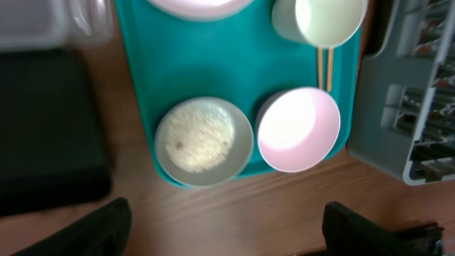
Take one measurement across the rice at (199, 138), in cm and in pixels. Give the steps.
Real span ≈ 9.6 cm
Opposite edges: (199, 102), (199, 172)
Span in the image = 172 - 102 = 70 px
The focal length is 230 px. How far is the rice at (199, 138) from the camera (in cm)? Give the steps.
Depth = focal length × real span / span in the image = 230 × 9.6 / 70 = 31.5 cm
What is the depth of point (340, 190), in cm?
42.8
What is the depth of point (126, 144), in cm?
31.2
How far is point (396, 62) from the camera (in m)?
0.30
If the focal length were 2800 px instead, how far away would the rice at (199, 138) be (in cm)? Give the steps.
Depth = focal length × real span / span in the image = 2800 × 9.6 / 70 = 384.0 cm
